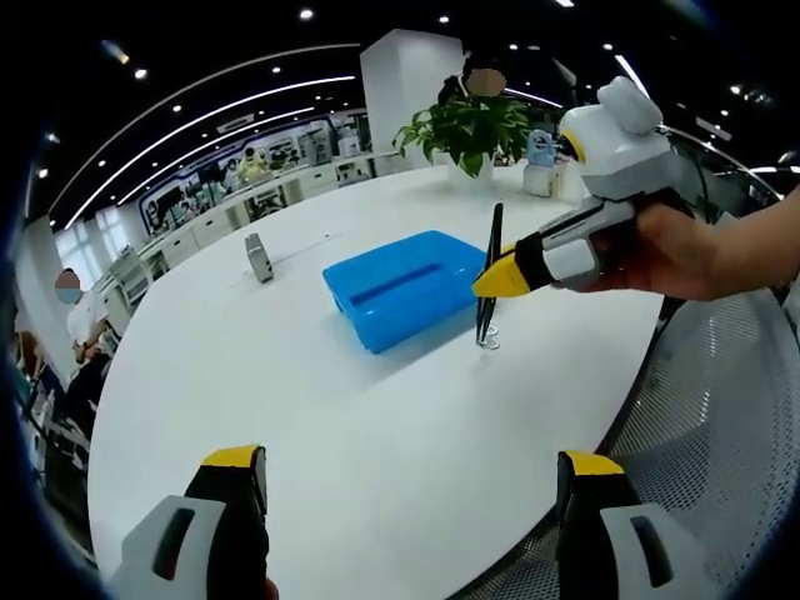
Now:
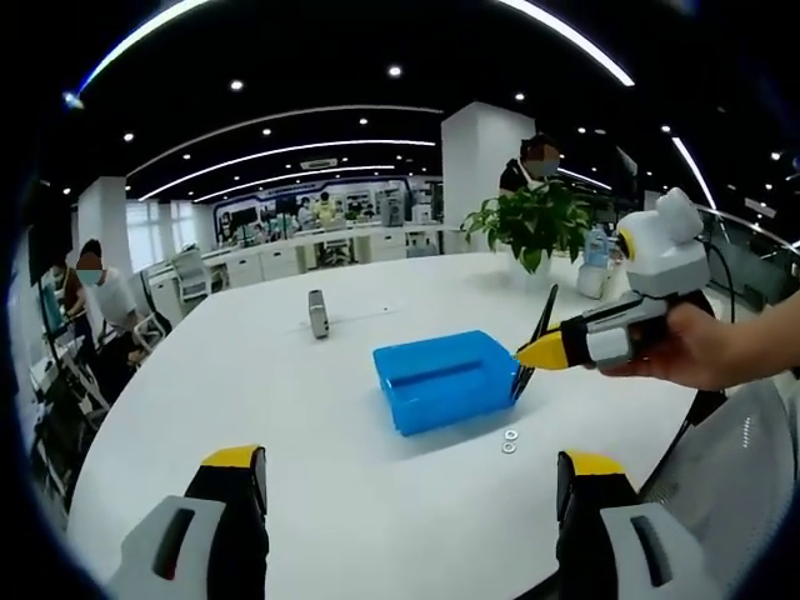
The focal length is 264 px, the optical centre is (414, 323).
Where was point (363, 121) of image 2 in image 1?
[276, 70]
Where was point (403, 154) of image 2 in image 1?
[321, 93]
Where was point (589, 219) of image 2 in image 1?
[529, 123]
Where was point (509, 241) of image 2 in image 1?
[446, 149]
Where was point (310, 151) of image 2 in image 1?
[225, 114]
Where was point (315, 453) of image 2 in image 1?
[285, 400]
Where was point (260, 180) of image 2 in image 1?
[179, 158]
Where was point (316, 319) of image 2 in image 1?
[258, 262]
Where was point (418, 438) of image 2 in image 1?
[388, 352]
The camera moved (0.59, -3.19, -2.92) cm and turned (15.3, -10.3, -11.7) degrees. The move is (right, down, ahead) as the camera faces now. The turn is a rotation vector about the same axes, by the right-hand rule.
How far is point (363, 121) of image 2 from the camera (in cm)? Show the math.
In image 1: (276, 70)
Lens distortion: too large to triangulate
Depth ≈ 320.2 cm
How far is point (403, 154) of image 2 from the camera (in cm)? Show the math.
In image 1: (321, 93)
Lens distortion: too large to triangulate
Depth ≈ 484.3 cm
